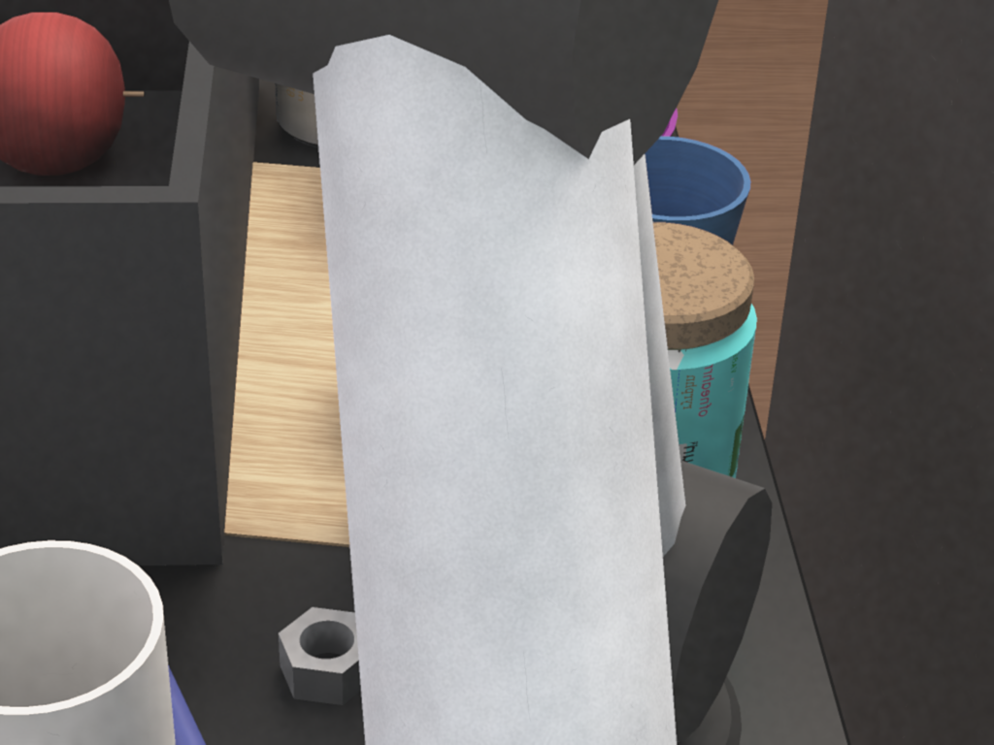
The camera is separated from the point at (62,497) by 30.1 inches.
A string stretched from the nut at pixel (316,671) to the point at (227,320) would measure 7.1 inches.
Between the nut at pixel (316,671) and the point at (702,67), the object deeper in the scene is the point at (702,67).
